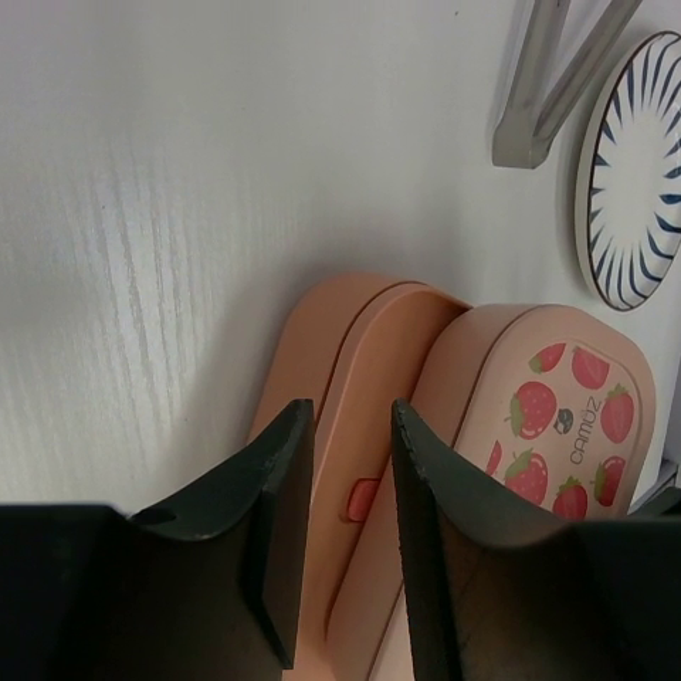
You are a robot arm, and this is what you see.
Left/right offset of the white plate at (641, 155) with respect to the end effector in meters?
0.228 m right
